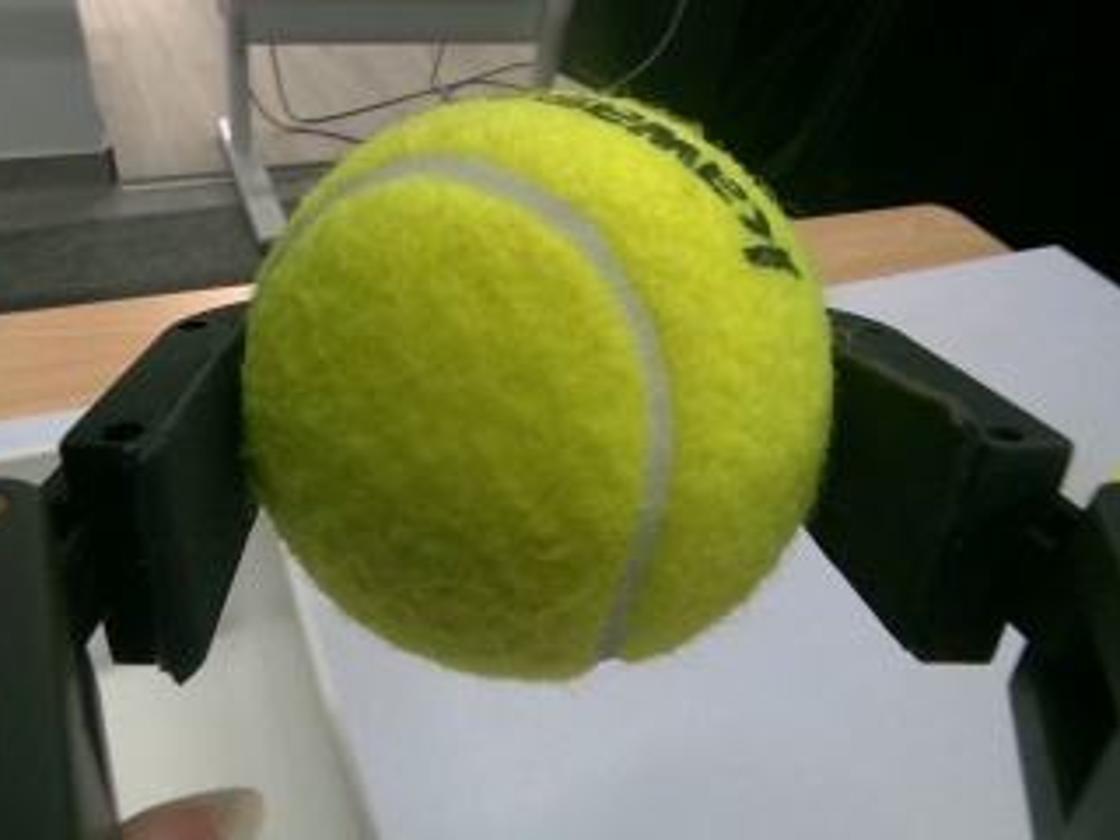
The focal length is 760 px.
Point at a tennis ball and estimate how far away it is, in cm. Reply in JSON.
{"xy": [540, 372], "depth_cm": 7.2}
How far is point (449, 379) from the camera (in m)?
0.074
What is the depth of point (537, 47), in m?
1.912
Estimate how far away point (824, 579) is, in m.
0.334
